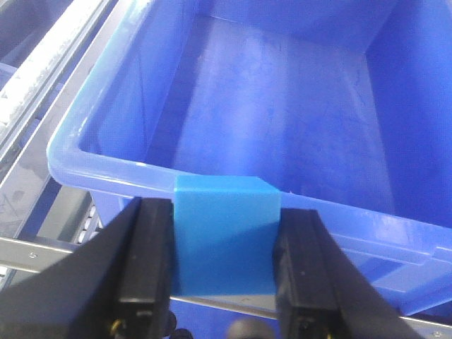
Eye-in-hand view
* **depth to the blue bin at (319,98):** 0.53 meters
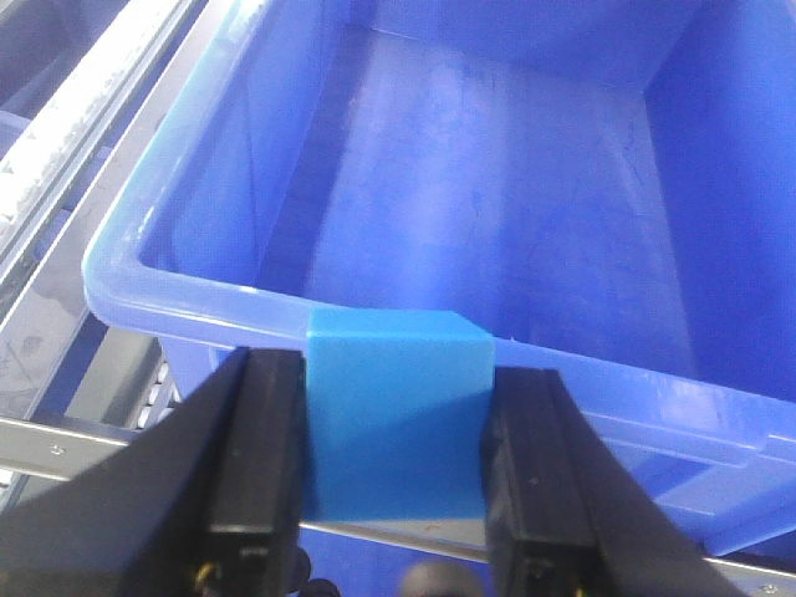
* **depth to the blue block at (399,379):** 0.11 meters
